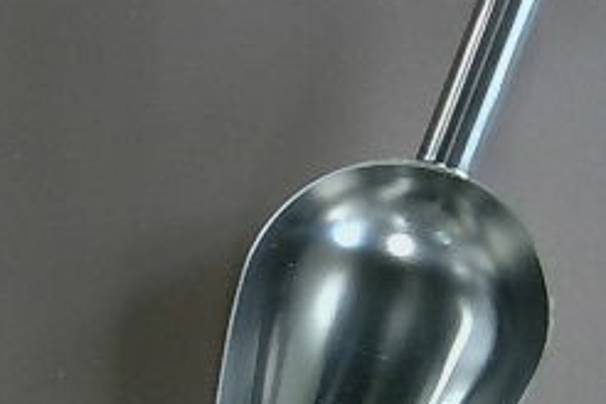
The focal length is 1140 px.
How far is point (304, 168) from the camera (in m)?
0.392
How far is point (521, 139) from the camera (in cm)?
39.2
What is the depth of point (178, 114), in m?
0.393
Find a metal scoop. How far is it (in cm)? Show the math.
Pixel: (387, 328)
Edges: (318, 181), (547, 296)
Size in the image = sqrt((547 - 318)^2 + (296 - 181)^2) = 256 px
Actual size ≈ 7.8 cm
Distance from the camera = focal length * actual size / size in the image = 1140 * 7.8 / 256 = 34.7 cm
